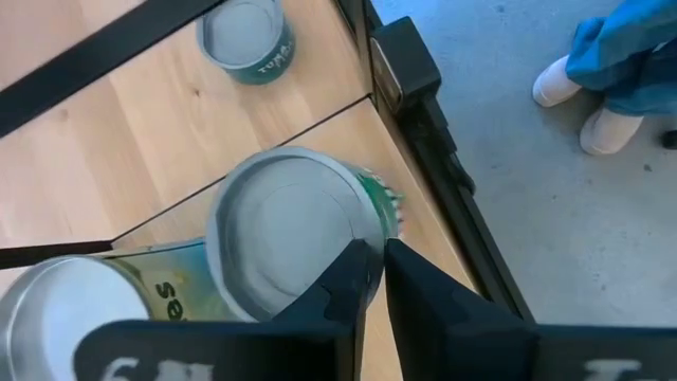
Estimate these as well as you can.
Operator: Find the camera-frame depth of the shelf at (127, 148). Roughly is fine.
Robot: 0.28 m
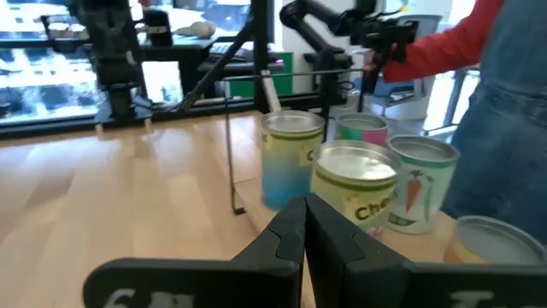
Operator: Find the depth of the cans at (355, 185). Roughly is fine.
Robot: 0.18 m
